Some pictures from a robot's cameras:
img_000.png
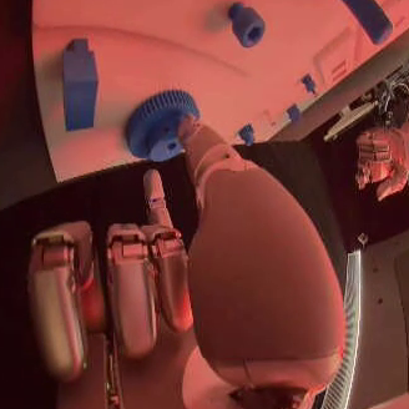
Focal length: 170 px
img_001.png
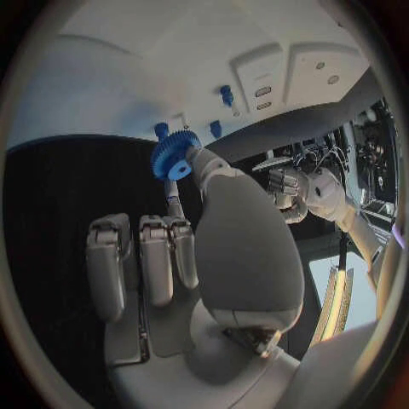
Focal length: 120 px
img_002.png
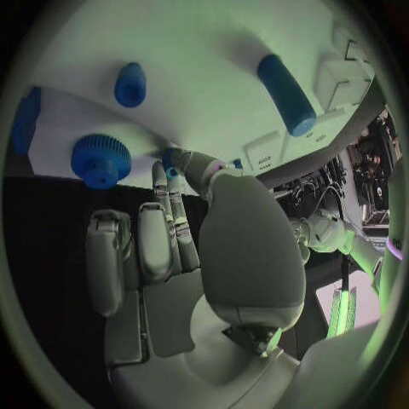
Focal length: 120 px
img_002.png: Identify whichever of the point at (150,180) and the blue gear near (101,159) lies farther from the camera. Of the pair the point at (150,180) and the blue gear near (101,159), the one farther out is the point at (150,180).
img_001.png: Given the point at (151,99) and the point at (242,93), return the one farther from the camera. Of the point at (151,99) and the point at (242,93), the one farther from the camera is the point at (242,93).
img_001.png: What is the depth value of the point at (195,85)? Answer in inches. The estimated depth of the point at (195,85) from the camera is 4.0 inches.
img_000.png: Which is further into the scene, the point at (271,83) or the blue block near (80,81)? When the point at (271,83) and the blue block near (80,81) are compared by camera distance, the farther is the point at (271,83).
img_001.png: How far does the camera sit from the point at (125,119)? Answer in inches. The point at (125,119) has a depth from the camera of 4.4 inches.
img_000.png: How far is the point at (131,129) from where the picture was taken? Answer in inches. Seen from the camera, the point at (131,129) lies at a depth of 4.1 inches.
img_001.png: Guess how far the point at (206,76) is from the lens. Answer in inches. Along the camera's viewing axis, the point at (206,76) is 3.6 inches out.
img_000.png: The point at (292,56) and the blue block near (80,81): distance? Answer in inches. distance from the point at (292,56) to the blue block near (80,81) is roughly 6.4 inches
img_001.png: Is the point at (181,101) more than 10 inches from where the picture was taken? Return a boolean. false
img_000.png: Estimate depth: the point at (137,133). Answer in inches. From the look of it, the point at (137,133) is 4.2 inches from the camera.
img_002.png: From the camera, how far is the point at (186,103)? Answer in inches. The point at (186,103) is at a depth of 2.5 inches.
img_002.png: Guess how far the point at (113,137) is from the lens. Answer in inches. The camera depth at the point at (113,137) is 2.9 inches.
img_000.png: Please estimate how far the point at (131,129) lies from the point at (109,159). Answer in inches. The distance of the point at (131,129) from the point at (109,159) is about 1.7 inches.
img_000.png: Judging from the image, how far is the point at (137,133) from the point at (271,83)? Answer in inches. Between the point at (137,133) and the point at (271,83), the distance is 5.5 inches.
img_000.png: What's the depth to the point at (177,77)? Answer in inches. From the look of it, the point at (177,77) is 3.7 inches from the camera.
